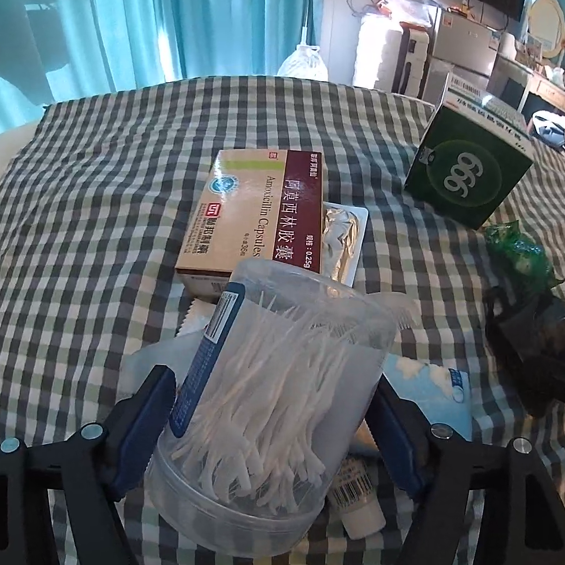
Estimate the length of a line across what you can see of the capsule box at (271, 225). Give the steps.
True size ≈ 7.2 cm
Edge pixels: (189, 223), (321, 227)
Apparent size = √((321 − 189)² + (227 − 223)²) = 132 px
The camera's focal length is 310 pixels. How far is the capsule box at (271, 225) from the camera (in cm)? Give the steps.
Distance = focal length × true size ÷ apparent size = 310 × 7.2 ÷ 132 = 16.9 cm
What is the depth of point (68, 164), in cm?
24.5
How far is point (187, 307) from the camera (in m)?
0.174
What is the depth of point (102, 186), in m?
0.219
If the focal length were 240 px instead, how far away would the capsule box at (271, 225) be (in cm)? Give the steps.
Distance = focal length × true size ÷ apparent size = 240 × 7.2 ÷ 132 = 13.1 cm
